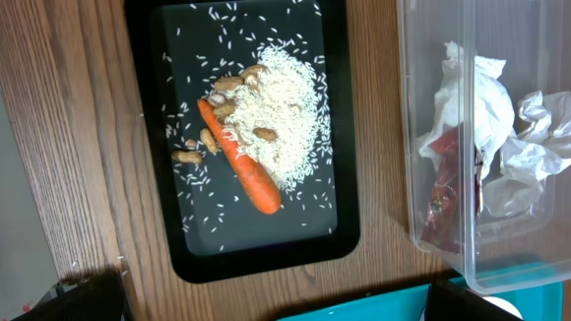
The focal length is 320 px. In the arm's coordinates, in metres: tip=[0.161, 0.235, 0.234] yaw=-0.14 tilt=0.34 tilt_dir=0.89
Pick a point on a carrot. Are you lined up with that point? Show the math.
Carrot: at (260, 188)
Where the gripper would land: (232, 173)
Offset right in the image ≈ 0.026 m
Offset up in the image ≈ -0.012 m
Image right, in the arm's axes = (cos(yaw), sin(yaw)) = (cos(-0.14), sin(-0.14)) = (0.990, -0.140)
Image up, in the arm's axes = (-sin(yaw), cos(yaw)) = (0.140, 0.990)
Move = offset right × image right + offset up × image up = 0.026 × (0.990, -0.140) + (-0.012) × (0.140, 0.990) = (0.024, -0.016) m
Target = tip + move = (0.161, 0.235) + (0.024, -0.016) = (0.185, 0.219) m
Distance to move = √(0.024² + (-0.016)²) = 0.029 m
Lined up (within 0.02 m)? 0.029 ≥ 0.02, so no
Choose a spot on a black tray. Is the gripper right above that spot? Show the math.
Black tray: at (256, 242)
Where the gripper would land: (232, 173)
Offset right in the image ≈ 0.026 m
Offset up in the image ≈ -0.076 m
Image right, in the arm's axes = (cos(yaw), sin(yaw)) = (cos(-0.14), sin(-0.14)) = (0.990, -0.140)
Image up, in the arm's axes = (-sin(yaw), cos(yaw)) = (0.140, 0.990)
Move = offset right × image right + offset up × image up = 0.026 × (0.990, -0.140) + (-0.076) × (0.140, 0.990) = (0.015, -0.079) m
Target = tip + move = (0.161, 0.235) + (0.015, -0.079) = (0.176, 0.156) m
Distance to move = √(0.015² + (-0.079)²) = 0.080 m
Lined up (within 0.02 m)? 0.080 ≥ 0.02, so no
